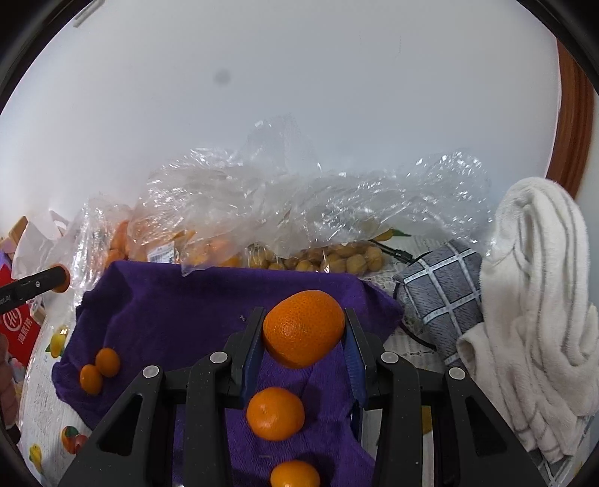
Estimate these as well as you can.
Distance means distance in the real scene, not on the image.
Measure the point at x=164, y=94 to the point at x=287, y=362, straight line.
33.2 cm
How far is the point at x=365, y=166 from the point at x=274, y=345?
24.0 cm
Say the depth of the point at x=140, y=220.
24.8 cm
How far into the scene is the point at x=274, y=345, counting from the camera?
9.0 cm
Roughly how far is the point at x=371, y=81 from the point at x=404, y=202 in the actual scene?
15.7 cm
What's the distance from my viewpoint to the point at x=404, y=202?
16.7 cm
